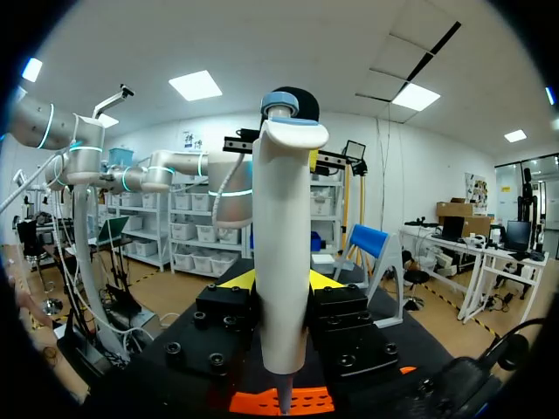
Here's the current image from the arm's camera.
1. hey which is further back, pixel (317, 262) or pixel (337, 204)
Between pixel (317, 262) and pixel (337, 204), the greater distance from the camera belongs to pixel (337, 204).
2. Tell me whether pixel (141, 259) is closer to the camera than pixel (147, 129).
yes
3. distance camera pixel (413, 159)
Measured from the camera, pixel (413, 159) is 263 centimeters away.
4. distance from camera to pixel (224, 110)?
Pixel (224, 110) has a depth from the camera of 272 centimeters.
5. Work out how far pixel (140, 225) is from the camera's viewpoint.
The camera is separated from pixel (140, 225) by 260 centimeters.
